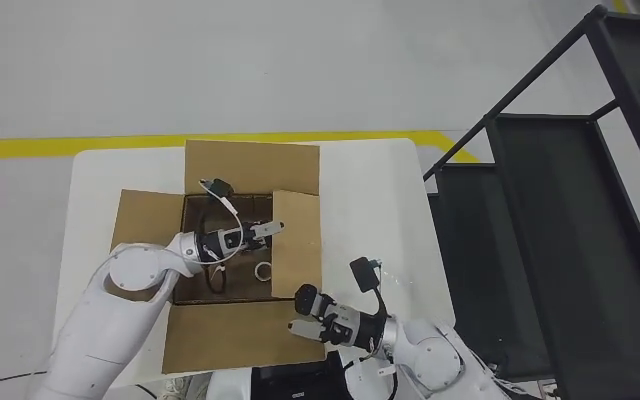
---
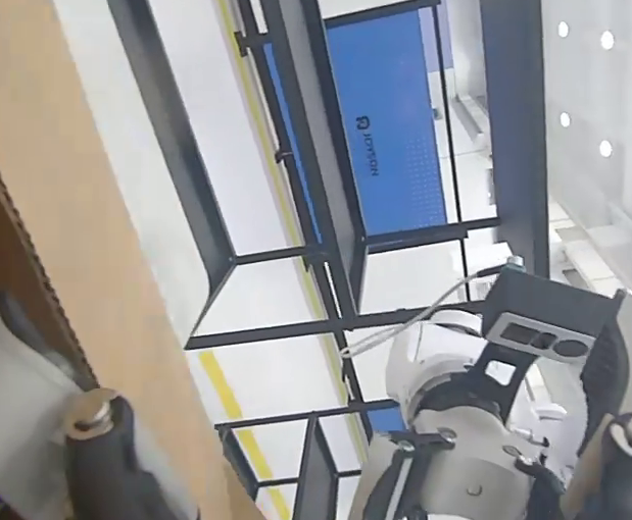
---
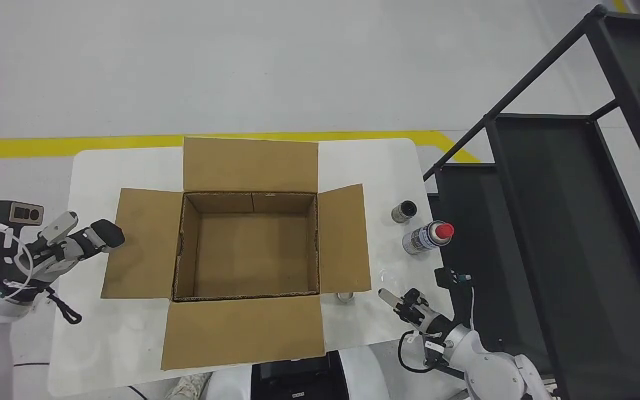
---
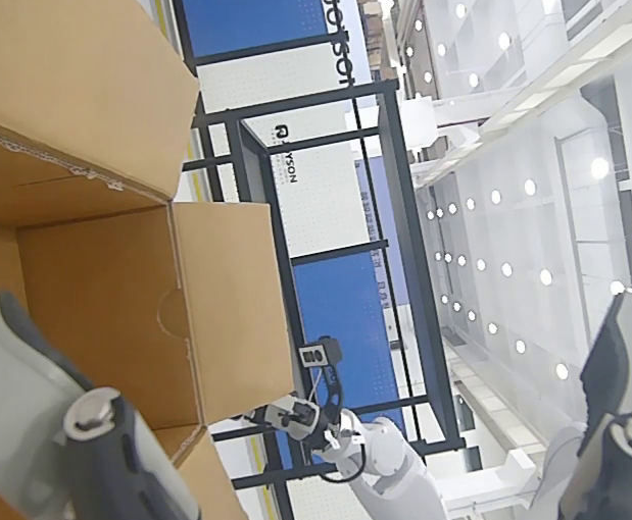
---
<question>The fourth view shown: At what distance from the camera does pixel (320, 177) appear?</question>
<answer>Its depth is about 3.29 m.</answer>
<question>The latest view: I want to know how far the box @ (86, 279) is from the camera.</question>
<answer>Around 0.51 m.</answer>
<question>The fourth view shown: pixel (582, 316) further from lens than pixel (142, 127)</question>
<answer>Yes</answer>
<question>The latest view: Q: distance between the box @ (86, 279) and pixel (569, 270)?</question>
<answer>That's roughly 6.03 m.</answer>
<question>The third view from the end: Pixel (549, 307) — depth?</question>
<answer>Approximately 0.24 m.</answer>
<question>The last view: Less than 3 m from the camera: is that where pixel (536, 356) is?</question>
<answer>No</answer>
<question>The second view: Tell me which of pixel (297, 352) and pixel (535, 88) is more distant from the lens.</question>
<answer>Pixel (297, 352) sits farther back.</answer>
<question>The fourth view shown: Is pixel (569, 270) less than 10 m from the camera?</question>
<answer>Yes</answer>
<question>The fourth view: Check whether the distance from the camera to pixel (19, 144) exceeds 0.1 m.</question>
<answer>Yes</answer>
